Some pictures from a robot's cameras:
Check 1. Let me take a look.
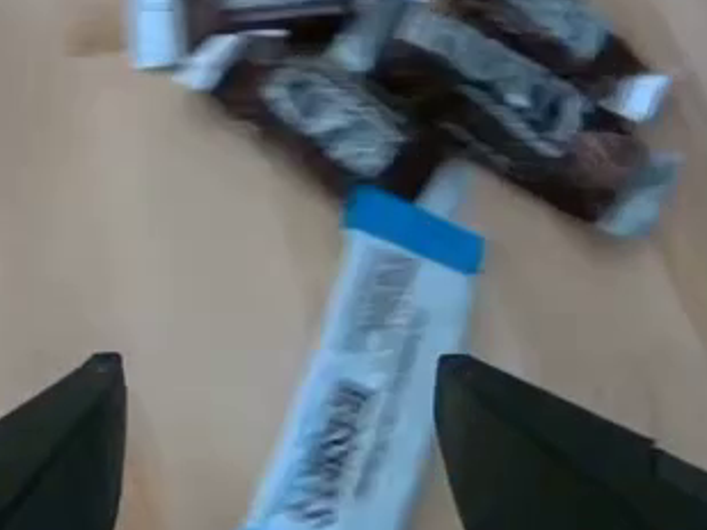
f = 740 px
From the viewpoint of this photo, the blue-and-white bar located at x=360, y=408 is 6.5 inches away.
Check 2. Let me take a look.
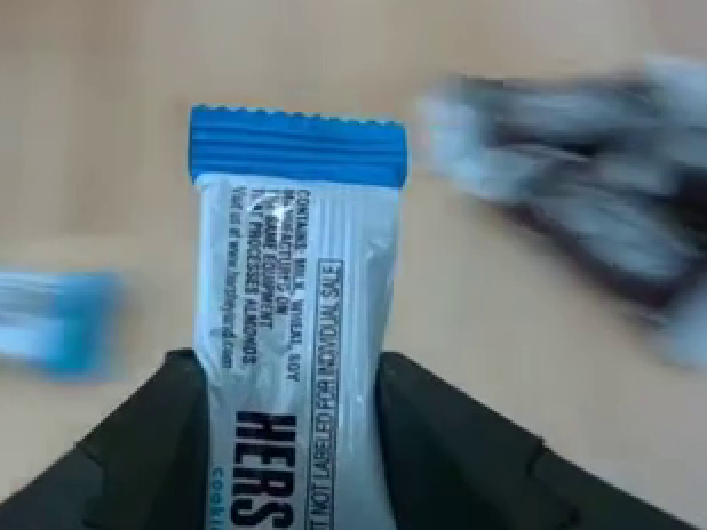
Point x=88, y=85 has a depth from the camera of 10.2 inches.
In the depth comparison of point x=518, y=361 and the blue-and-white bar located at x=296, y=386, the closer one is the blue-and-white bar located at x=296, y=386.
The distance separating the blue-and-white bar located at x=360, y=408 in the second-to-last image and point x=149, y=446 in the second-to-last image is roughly 1.9 inches.
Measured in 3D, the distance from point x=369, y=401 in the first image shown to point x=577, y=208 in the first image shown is 2.9 inches.
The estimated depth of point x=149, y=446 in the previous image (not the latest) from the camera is 6.3 inches.
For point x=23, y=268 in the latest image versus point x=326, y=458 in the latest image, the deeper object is point x=23, y=268 in the latest image.
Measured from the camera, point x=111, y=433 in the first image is 3.5 inches away.
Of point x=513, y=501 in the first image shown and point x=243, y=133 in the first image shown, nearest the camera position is point x=513, y=501 in the first image shown.
